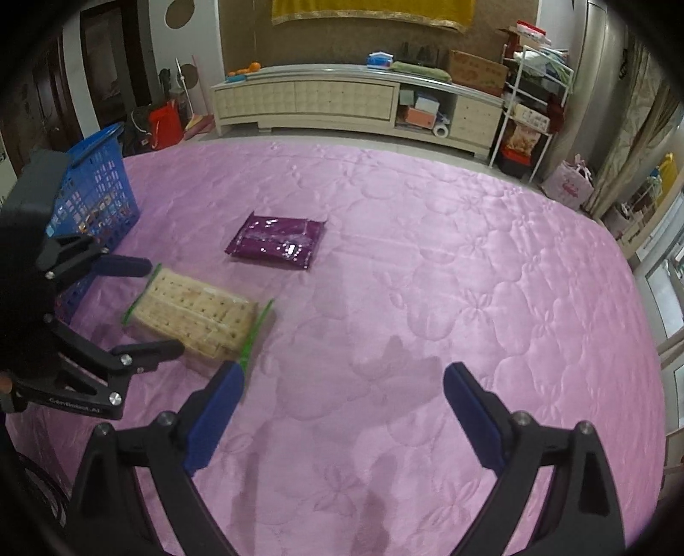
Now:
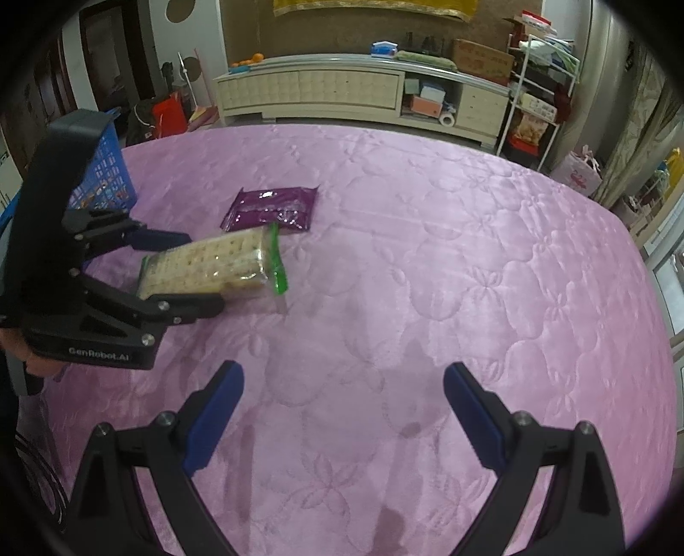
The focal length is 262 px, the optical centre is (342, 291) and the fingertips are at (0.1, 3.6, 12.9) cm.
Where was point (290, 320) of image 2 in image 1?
[298, 343]
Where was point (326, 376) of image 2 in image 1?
[334, 393]
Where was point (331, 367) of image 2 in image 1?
[337, 386]
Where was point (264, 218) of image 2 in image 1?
[269, 250]
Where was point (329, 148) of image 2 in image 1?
[329, 169]
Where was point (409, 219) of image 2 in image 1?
[407, 244]
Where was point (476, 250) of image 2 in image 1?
[468, 273]
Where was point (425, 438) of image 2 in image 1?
[422, 446]
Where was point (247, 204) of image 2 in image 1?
[254, 230]
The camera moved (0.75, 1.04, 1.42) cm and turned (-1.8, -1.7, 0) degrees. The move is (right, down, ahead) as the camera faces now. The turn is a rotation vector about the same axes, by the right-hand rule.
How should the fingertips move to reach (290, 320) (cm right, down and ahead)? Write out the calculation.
Match in image 1: (298, 343)
Lens distortion: small
Corrected for the turn = (298, 343) rotated by (1.8, 1.7, 0) degrees = (306, 334)
Parallax in x = 306 - 290 = 16 px
Pixels from centre = 306 - 342 = -36 px
Depth = (focal length × move right - pixels from centre × move ahead) / parallax = (262 × 0.75 - (-36) × 1.42) / 16 = (196.5 - (-51.12)) / 16 = 247.62 / 16 = 15.5 cm
Right of the camera = (x - centre x) × depth / focal length = (290 - 342) × 15.5 / 262 = -3.1 cm
Down from the camera = (y - centre y) × depth / focal length = (320 - 291) × 15.5 / 262 = 1.7 cm
From the fingertips = (right, down, depth) - fingertips = (-3.1, 1.7, 15.5) - (0.1, 3.6, 12.9) = (-3.2, -1.9, 2.6) cm
Would the fingertips close on that exact spot? no
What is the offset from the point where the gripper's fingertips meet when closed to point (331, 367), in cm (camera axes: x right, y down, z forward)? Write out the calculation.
Match in image 1: (337, 386)
Lens distortion: small
Corrected for the turn = (337, 386) rotated by (1.8, 1.7, 0) degrees = (345, 377)
Parallax in x = 345 - 331 = 14 px
Pixels from centre = 345 - 342 = 3 px
Depth = (focal length × move right - pixels from centre × move ahead) / parallax = (262 × 0.75 - 3 × 1.42) / 14 = (196.5 - 4.26) / 14 = 192.24 / 14 = 13.7 cm
Right of the camera = (x - centre x) × depth / focal length = (331 - 342) × 13.7 / 262 = -0.6 cm
Down from the camera = (y - centre y) × depth / focal length = (367 - 291) × 13.7 / 262 = 4.0 cm
From the fingertips = (right, down, depth) - fingertips = (-0.6, 4.0, 13.7) - (0.1, 3.6, 12.9) = (-0.7, 0.4, 0.8) cm
Would the fingertips close on that exact spot? maybe
